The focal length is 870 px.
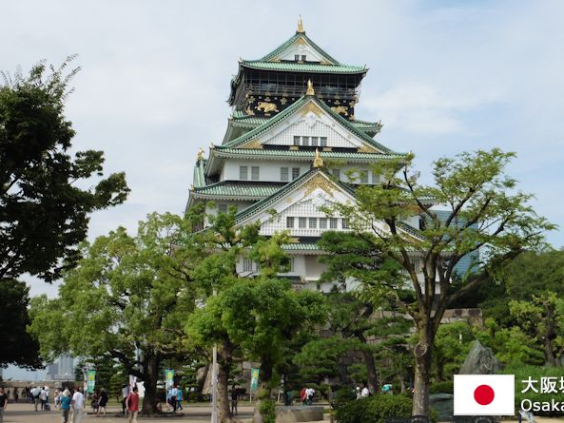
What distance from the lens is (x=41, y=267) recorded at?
2727cm

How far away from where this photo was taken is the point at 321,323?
3054cm

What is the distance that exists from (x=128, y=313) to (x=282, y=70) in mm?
34254

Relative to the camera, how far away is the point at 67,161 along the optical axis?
2714cm

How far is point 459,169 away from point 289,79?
44856 millimetres

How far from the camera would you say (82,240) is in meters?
28.6

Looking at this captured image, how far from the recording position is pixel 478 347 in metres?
36.2

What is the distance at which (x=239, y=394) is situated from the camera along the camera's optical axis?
54058 millimetres

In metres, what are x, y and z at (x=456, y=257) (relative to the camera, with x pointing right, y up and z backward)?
(5.47, -1.44, -27.45)

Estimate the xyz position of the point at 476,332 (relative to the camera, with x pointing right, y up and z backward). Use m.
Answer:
(10.36, -6.42, -46.37)

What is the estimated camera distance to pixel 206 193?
197ft

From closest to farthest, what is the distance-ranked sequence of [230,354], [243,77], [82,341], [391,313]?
[230,354]
[82,341]
[391,313]
[243,77]

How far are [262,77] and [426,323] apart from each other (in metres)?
45.9

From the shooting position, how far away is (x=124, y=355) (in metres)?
40.9

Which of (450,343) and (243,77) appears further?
(243,77)

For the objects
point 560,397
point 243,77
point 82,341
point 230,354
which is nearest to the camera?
point 560,397

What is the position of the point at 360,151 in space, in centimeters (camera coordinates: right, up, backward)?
(577, 438, -6382)

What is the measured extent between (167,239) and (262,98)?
3248cm

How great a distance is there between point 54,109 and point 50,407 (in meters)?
34.5

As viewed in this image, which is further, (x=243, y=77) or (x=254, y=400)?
(x=243, y=77)

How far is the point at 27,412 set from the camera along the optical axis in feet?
156

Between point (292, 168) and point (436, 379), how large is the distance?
2435cm

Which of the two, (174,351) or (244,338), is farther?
(174,351)
